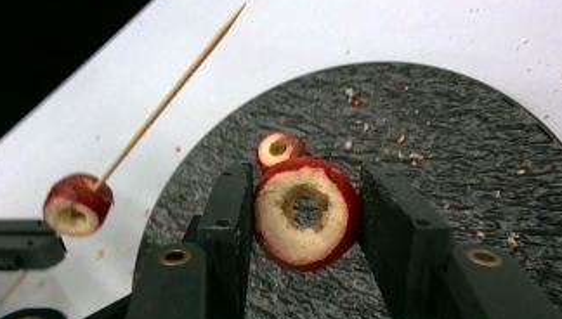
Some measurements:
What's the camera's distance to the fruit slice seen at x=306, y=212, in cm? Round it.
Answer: Approx. 20 cm.
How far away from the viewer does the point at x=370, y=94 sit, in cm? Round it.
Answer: Approx. 22 cm.
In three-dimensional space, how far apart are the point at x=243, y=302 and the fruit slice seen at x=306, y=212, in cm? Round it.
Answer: Approx. 12 cm.
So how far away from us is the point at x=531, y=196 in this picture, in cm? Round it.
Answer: Approx. 15 cm.
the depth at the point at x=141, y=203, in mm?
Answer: Approx. 268 mm.
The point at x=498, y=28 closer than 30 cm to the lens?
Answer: Yes.
